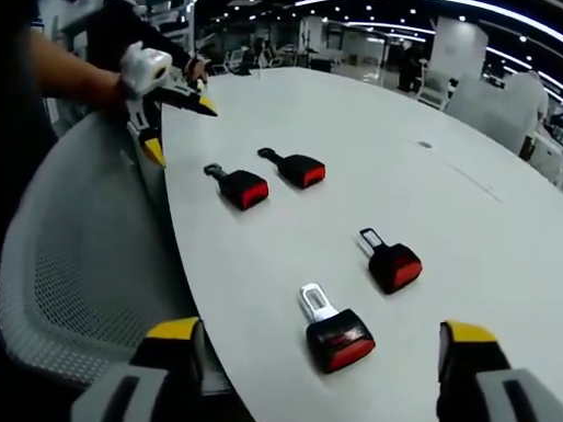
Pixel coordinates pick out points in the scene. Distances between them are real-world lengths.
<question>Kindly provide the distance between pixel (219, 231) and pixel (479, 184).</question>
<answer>542mm.</answer>
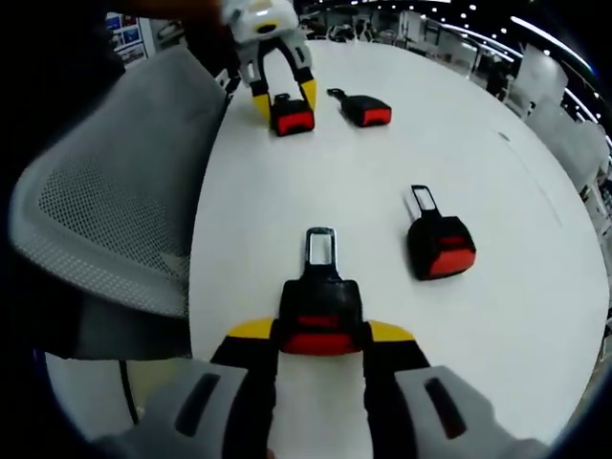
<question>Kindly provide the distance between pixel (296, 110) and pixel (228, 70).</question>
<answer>959mm.</answer>
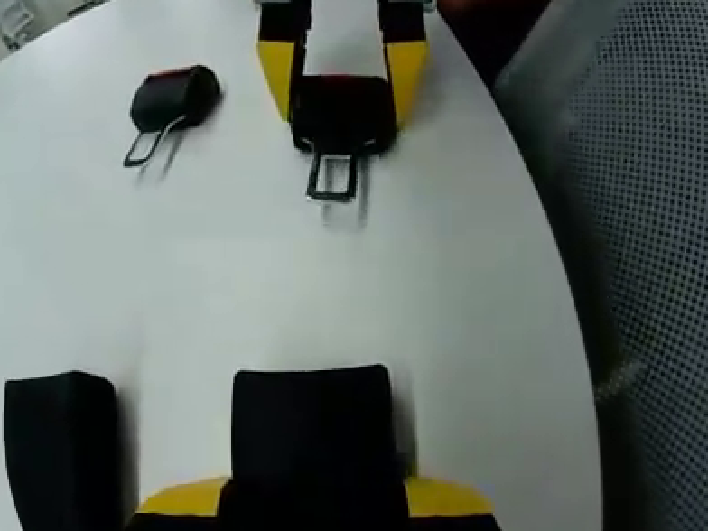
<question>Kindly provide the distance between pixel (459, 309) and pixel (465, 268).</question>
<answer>20mm.</answer>
